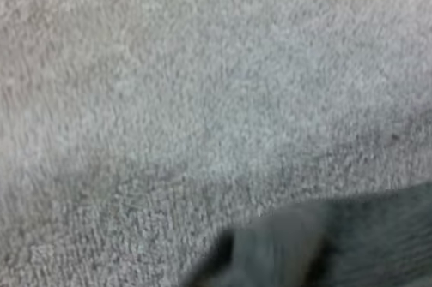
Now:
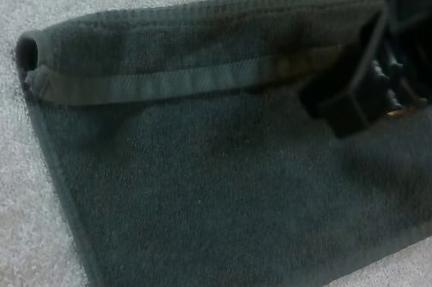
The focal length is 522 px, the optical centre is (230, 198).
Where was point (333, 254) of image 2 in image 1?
out of view
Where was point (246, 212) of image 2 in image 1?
out of view
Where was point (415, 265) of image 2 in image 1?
out of view
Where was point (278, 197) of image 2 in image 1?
out of view
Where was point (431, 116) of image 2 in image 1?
out of view
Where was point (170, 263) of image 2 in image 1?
out of view
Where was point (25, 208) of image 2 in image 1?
out of view
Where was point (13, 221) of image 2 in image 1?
out of view
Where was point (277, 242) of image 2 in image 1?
out of view
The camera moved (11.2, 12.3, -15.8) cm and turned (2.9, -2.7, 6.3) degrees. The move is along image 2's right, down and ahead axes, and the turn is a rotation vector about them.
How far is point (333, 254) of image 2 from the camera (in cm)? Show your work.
In image 1: out of view, so can't triangulate
Estimated depth: about 38.7 cm
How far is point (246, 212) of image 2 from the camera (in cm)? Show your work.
In image 1: out of view, so can't triangulate
Estimated depth: about 37.1 cm
